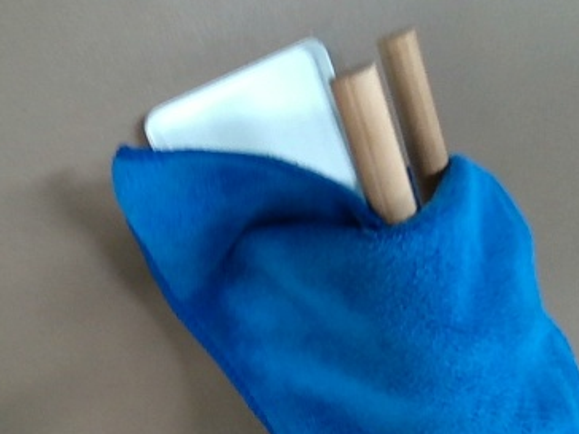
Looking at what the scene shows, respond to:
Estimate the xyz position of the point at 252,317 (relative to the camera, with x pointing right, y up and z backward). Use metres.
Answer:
(-0.017, -0.045, -0.274)

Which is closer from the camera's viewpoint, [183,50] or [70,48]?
[70,48]

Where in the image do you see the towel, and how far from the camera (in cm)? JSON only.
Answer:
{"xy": [388, 347], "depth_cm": 21.0}

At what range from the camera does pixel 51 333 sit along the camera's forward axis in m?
0.28

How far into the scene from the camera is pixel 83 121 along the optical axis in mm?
276

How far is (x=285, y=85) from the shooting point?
32.2 cm

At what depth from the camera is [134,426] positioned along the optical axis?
0.31 m

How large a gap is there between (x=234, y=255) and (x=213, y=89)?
8.7cm

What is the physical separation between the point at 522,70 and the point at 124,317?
0.29 meters

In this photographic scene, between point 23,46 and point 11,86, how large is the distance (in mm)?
18

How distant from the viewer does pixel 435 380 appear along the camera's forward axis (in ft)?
0.68

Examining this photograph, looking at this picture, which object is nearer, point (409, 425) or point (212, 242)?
point (409, 425)

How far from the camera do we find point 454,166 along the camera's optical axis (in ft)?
0.79

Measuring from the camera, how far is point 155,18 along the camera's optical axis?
11.29 inches

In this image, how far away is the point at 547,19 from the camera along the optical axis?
408 millimetres

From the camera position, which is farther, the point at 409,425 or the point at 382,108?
the point at 409,425

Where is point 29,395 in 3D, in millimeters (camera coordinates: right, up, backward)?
(-122, -84, -279)

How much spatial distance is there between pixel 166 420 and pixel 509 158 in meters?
0.27
